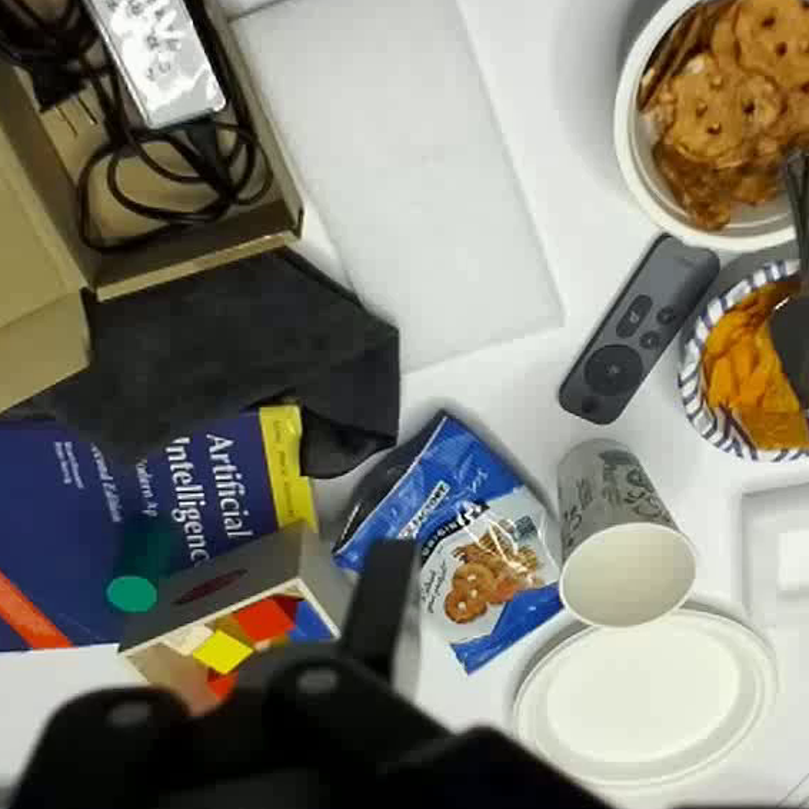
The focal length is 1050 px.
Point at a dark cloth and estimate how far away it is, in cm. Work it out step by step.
Position in the image: (245, 336)
Endpoints: (92, 349), (400, 370)
Span in the image = sqrt((400 - 92)^2 + (370 - 349)^2) = 309 px
True span ≈ 17.7 cm
Distance from the camera = focal length * true span / span in the image = 1050 * 17.7 / 309 = 60.1 cm
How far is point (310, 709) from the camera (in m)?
0.11
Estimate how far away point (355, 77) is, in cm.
56.7
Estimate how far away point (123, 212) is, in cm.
59.3
